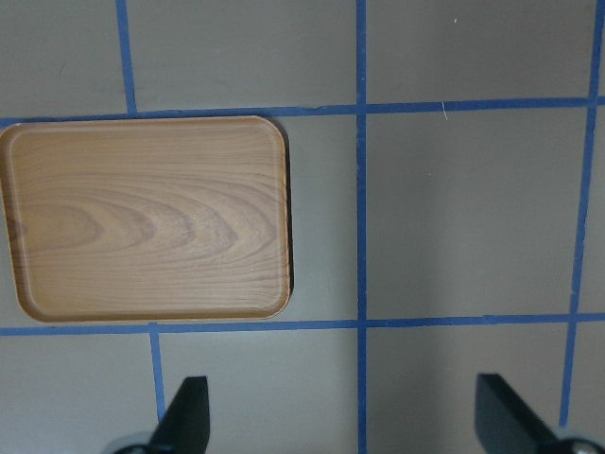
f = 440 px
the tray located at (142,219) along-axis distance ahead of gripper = 33.0 cm
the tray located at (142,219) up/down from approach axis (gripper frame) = up by 3.2 cm
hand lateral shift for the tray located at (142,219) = left by 19.3 cm
